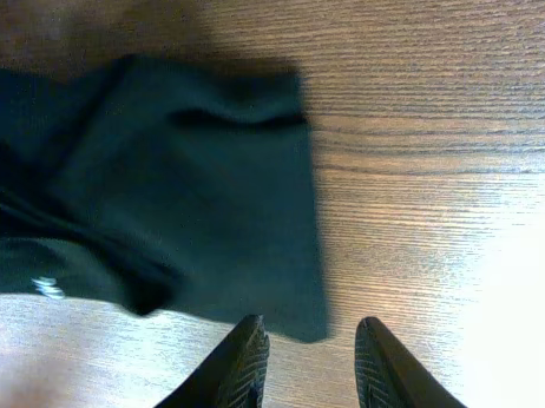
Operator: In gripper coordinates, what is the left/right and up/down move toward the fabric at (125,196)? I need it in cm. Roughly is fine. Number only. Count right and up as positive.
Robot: [-11, -3]
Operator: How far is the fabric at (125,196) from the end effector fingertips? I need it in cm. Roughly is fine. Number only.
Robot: 18
